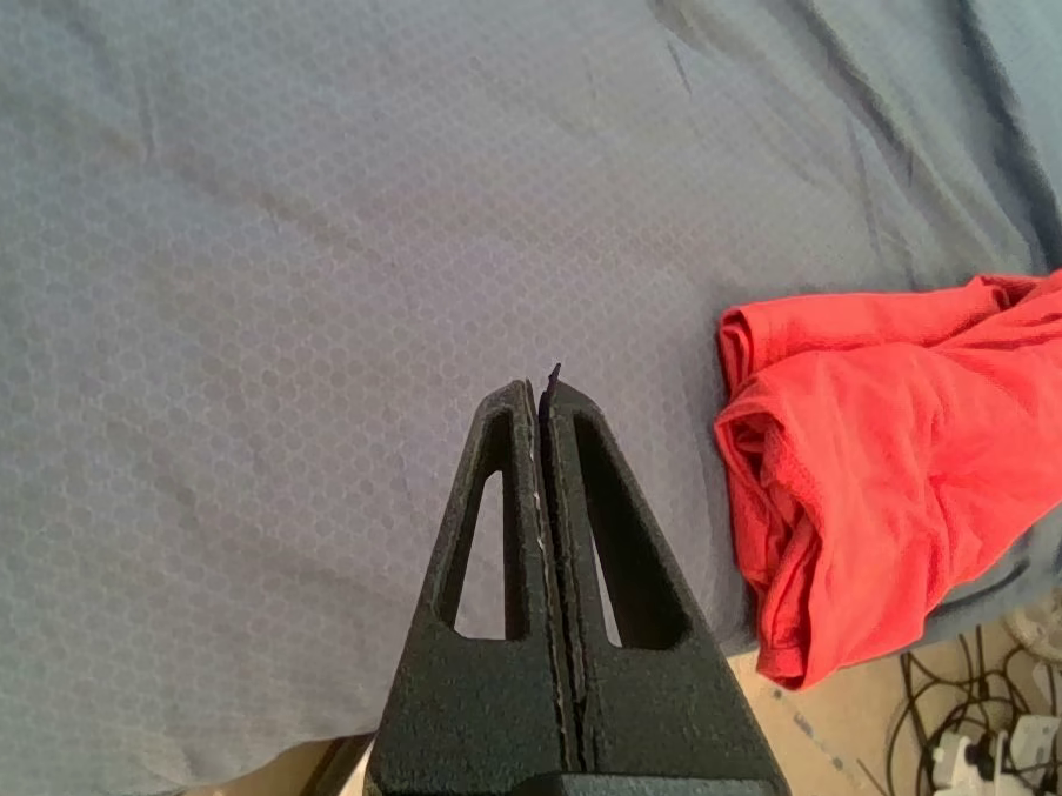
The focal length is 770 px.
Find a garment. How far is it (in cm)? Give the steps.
Position in the image: (902, 459)
Endpoints: (887, 293), (940, 603)
Size in pixels = sqrt((940 - 887)^2 + (603 - 293)^2) = 314 px
True size: about 16.3 cm
Distance = focal length * true size / size in pixels = 770 * 16.3 / 314 = 40.0 cm
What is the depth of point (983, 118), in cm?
52.8
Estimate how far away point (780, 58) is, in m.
0.435
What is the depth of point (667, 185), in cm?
37.3
